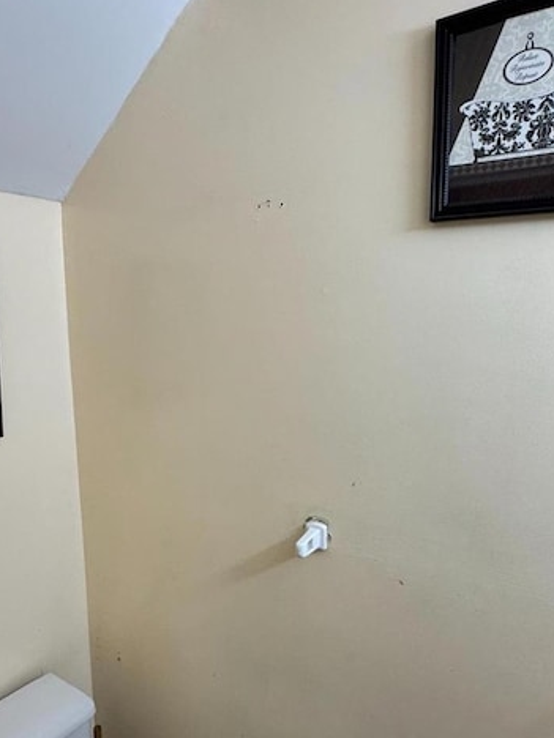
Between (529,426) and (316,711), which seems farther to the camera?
(316,711)

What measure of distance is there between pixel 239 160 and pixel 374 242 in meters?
0.33

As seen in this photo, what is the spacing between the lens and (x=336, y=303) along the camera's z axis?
1.05m

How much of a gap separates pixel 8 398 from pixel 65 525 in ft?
1.31

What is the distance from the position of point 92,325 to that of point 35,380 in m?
0.20

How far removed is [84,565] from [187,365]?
0.72m

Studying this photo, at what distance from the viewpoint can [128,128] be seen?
127cm

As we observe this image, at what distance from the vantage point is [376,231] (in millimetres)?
1010

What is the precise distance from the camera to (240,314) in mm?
1149

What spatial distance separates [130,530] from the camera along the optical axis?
1.39 m

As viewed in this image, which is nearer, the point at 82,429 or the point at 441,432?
the point at 441,432

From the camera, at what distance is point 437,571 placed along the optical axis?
0.99 m

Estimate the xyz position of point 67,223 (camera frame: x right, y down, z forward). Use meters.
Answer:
(-0.54, -0.36, 1.40)

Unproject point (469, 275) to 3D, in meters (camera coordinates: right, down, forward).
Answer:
(0.31, -0.14, 0.94)

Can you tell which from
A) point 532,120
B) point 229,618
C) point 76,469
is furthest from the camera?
point 76,469

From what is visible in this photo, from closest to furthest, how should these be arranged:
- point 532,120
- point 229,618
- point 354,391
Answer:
point 532,120
point 354,391
point 229,618

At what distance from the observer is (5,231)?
1.29 m

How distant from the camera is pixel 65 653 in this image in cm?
145

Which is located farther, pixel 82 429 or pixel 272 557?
pixel 82 429

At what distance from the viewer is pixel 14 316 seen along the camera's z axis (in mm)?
1312

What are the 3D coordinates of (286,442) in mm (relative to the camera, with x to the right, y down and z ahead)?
(15, 156, 1121)

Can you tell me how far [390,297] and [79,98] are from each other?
77cm

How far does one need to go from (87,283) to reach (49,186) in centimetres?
24
